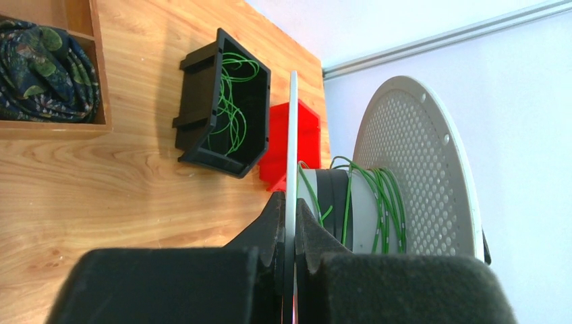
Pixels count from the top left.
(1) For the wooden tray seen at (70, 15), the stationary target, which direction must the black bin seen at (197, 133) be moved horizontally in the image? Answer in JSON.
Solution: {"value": "left"}
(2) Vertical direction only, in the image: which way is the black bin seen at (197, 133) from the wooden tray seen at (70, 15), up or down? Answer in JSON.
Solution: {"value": "down"}
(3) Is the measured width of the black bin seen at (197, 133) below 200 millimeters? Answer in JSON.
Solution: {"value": true}
